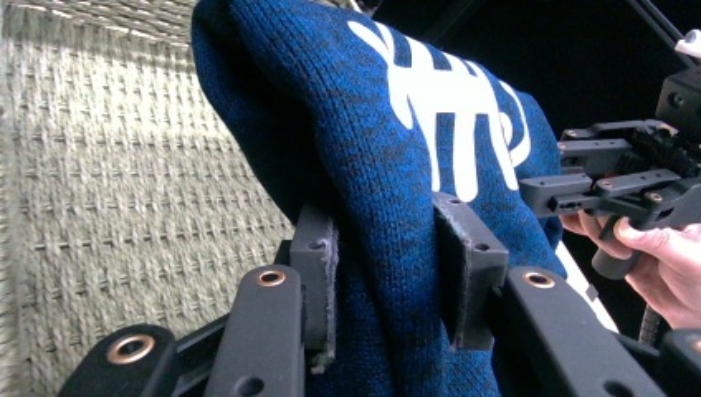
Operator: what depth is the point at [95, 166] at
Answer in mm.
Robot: Depth: 237mm.
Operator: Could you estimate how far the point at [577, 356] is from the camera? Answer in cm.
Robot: 5.0cm, roughly.
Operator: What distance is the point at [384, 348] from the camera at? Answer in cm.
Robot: Approximately 8.7cm.
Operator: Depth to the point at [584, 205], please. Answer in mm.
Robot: 201mm or so.
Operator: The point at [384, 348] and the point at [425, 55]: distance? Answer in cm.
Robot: Close to 11.0cm.
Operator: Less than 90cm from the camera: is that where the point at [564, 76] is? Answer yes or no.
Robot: No
